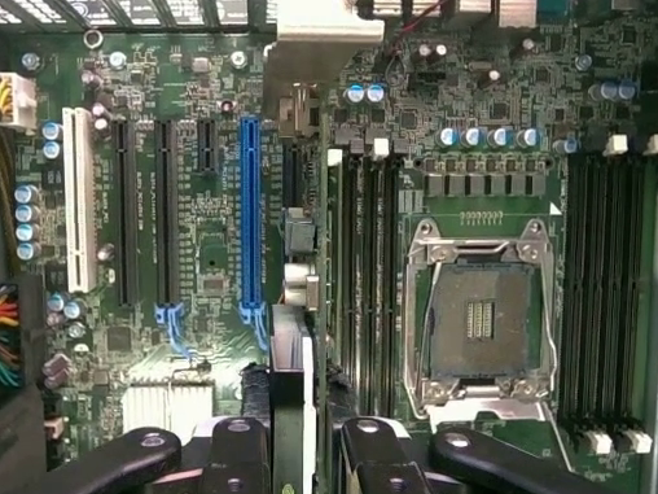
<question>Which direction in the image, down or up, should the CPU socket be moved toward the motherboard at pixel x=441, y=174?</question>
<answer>up</answer>
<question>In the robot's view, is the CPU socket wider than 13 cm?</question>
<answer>no</answer>
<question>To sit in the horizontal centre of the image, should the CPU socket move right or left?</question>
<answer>left</answer>
